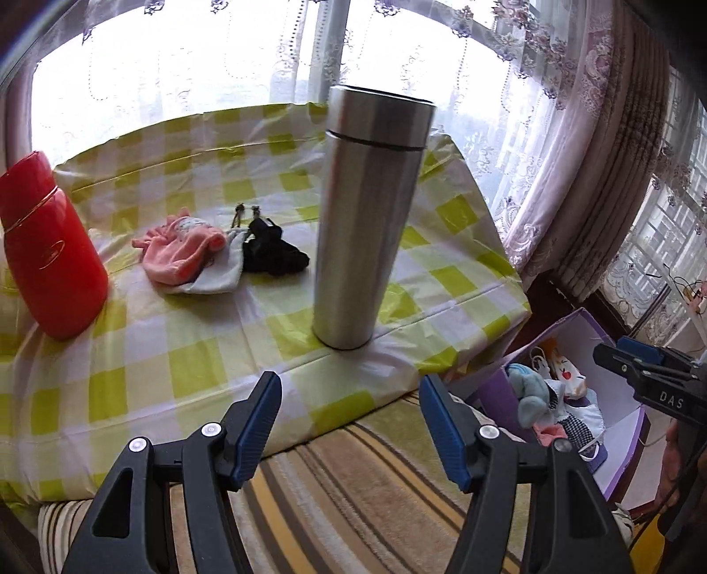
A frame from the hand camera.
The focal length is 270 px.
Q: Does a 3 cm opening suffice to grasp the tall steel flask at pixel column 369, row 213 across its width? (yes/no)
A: No
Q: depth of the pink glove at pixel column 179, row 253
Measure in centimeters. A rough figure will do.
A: 29 cm
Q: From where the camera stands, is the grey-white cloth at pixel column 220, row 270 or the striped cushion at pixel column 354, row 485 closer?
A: The striped cushion
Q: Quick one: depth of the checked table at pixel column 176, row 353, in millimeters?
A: 232 mm
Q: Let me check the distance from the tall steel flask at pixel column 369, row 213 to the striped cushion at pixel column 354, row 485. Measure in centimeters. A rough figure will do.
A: 17 cm
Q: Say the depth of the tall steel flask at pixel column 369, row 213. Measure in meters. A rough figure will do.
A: 0.16 m
